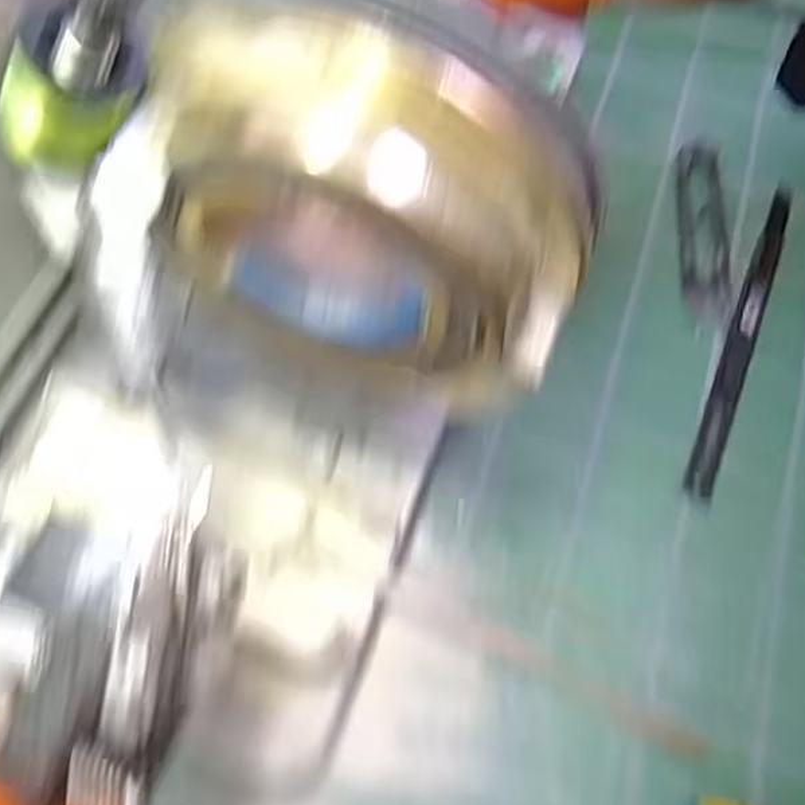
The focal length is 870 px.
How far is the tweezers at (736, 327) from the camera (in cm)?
37.3
